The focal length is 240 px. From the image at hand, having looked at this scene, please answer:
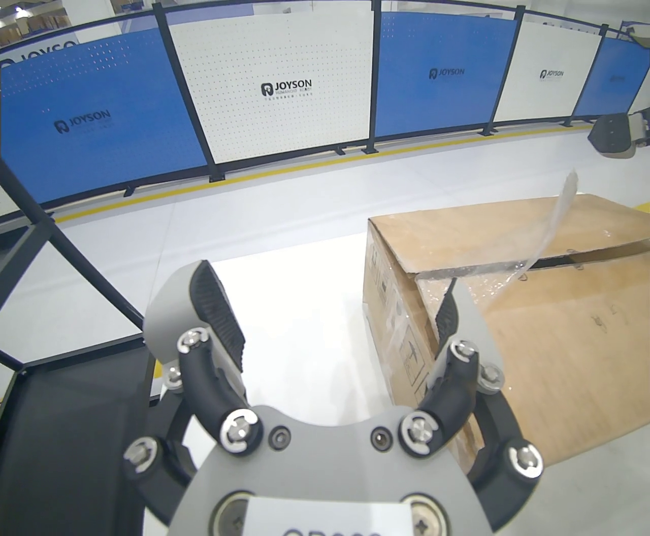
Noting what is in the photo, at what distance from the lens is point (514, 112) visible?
2641 millimetres

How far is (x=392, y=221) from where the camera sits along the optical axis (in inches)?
10.49

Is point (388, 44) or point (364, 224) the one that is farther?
point (388, 44)

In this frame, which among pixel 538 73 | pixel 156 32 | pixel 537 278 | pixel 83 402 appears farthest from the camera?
pixel 538 73

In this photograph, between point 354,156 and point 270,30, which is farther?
point 354,156

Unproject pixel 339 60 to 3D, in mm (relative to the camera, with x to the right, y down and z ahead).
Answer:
(62, -1661, 1869)

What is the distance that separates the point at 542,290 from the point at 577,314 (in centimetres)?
3.0

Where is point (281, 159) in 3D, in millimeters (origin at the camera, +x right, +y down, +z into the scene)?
(-475, -1025, 2262)

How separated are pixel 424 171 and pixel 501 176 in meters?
0.625

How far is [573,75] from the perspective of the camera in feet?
8.061

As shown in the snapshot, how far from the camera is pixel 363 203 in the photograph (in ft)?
5.807

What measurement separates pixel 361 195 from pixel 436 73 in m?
1.491

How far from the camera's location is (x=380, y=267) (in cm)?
26.3

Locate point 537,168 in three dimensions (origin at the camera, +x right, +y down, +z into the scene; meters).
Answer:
(1.837, -0.887, 2.065)

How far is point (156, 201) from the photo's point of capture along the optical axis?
1.933 m

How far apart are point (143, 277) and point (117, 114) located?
1.304 m

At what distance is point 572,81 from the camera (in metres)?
2.515

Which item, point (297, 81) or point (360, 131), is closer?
point (297, 81)

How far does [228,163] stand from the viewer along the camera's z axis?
2.127 meters

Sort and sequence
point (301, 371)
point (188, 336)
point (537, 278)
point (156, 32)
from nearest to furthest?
point (188, 336), point (537, 278), point (301, 371), point (156, 32)

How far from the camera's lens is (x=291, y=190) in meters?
1.955

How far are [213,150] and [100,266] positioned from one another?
4.035 ft

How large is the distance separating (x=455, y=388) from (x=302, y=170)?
235.8 centimetres
